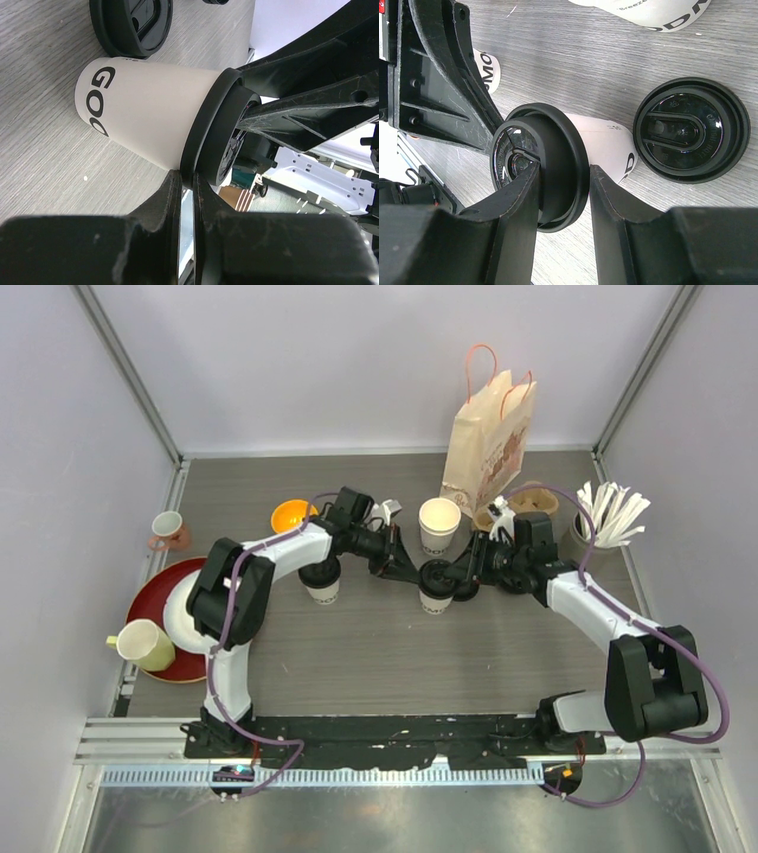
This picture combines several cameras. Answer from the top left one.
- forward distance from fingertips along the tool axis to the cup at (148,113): 2.7 cm
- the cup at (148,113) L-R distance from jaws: Left: 2.3 cm
